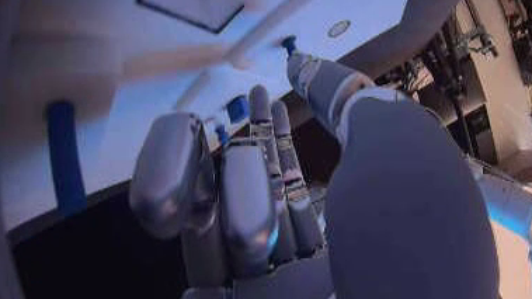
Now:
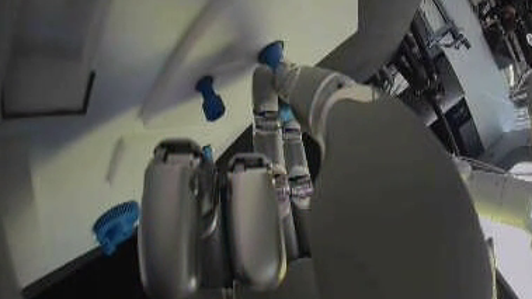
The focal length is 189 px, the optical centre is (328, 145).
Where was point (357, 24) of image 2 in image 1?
[401, 18]
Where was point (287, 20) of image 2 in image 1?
[356, 6]
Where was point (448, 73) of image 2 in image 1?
[472, 77]
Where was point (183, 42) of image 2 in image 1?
[287, 6]
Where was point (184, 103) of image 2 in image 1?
[266, 54]
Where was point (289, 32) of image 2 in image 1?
[354, 16]
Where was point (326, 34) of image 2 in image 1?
[377, 22]
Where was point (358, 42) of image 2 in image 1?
[397, 33]
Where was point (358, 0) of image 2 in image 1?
out of view
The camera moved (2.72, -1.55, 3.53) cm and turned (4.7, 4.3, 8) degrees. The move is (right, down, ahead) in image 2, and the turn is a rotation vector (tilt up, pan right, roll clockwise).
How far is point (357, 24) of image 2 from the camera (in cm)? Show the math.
In image 1: (401, 18)
Lens distortion: too large to triangulate
Depth by eye ≈ 19.8 cm
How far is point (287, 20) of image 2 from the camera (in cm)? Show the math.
In image 1: (356, 6)
Lens distortion: too large to triangulate
Depth by eye ≈ 11.3 cm
